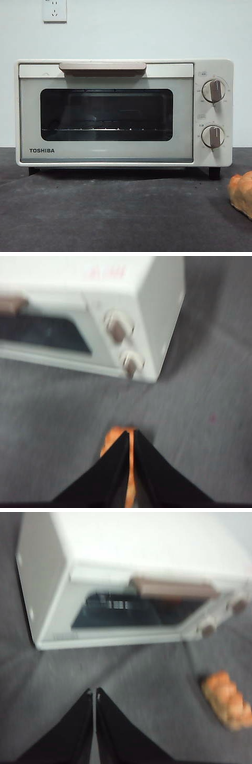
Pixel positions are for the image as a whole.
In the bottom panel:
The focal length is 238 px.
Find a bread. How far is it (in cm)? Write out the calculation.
Position in the image: (228, 701)
Endpoints: (214, 711), (241, 694)
Span in the image = √((241 − 214)² + (711 − 694)²) = 32 px
True span ≈ 5.8 cm
Depth = focal length × true span ÷ span in the image = 238 × 5.8 ÷ 32 = 43.1 cm
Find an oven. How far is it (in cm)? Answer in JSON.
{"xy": [133, 581], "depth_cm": 27.5}
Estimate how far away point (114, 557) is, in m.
0.251
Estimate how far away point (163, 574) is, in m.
0.287
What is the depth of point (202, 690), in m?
0.477
